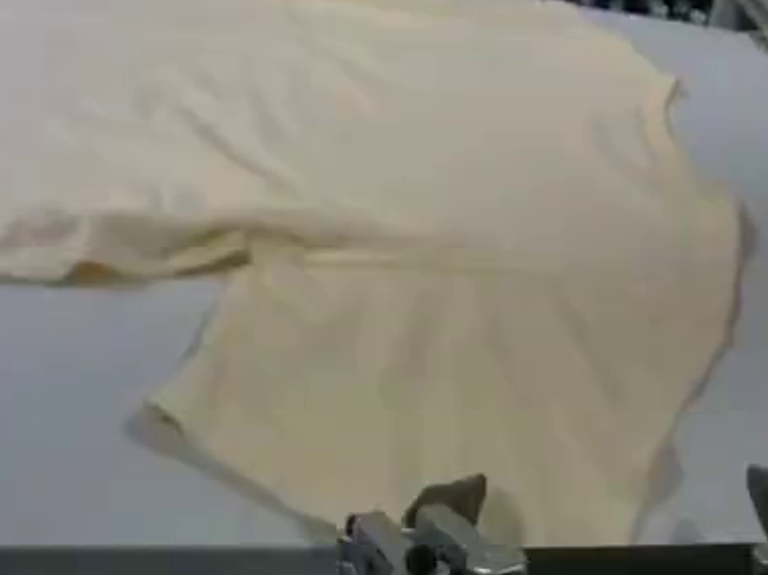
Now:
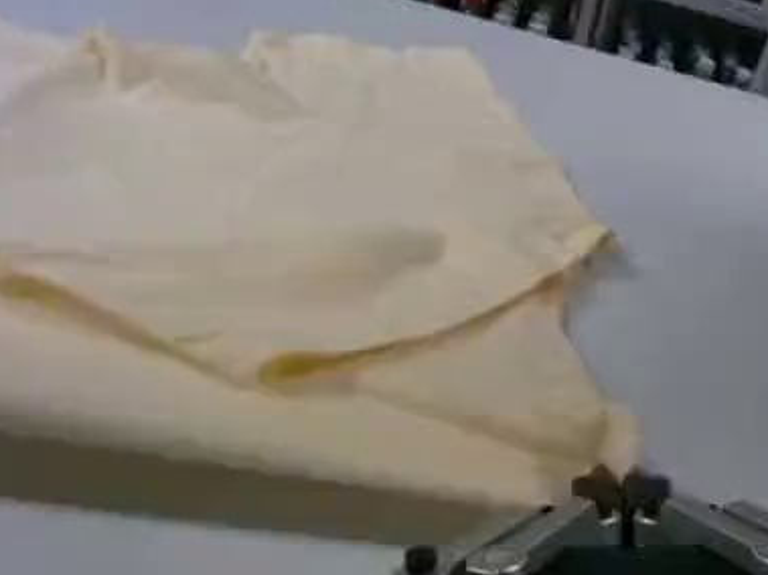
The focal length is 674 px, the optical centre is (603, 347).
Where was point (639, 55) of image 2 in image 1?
[596, 4]
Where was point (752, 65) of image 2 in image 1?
[705, 6]
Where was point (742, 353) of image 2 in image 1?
[757, 248]
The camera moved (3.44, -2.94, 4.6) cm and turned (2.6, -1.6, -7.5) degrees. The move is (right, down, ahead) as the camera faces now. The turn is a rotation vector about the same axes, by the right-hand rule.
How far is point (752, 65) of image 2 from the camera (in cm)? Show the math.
Same point in image 1: (705, 6)
Lens distortion: small
Corrected for the turn = (705, 6) rotated by (-2.6, 1.6, 7.5) degrees = (763, 59)
Parallax in x = 763 - 752 = 11 px
Pixels from centre = 763 - 603 = 160 px
Depth = (focal length * move right - pixels from centre * move ahead) / parallax = (674 * 3.44 - 160 * 4.6) / 11 = (2318.56 - 736) / 11 = 1582.56 / 11 = 143.9 cm
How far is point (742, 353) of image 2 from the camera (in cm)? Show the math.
Same point in image 1: (757, 248)
Lens distortion: small
Corrected for the turn = (757, 248) rotated by (-2.6, 1.6, 7.5) degrees = (786, 301)
Parallax in y = 301 - 353 = -52 px
Pixels from centre = 301 - 347 = -46 px
Depth = (focal length * move down - pixels from centre * move ahead) / parallax = (674 * (-2.94) - (-46) * 4.6) / (-52) = (-1981.56 - (-211.6)) / (-52) = -1769.96 / (-52) = 34.0 cm
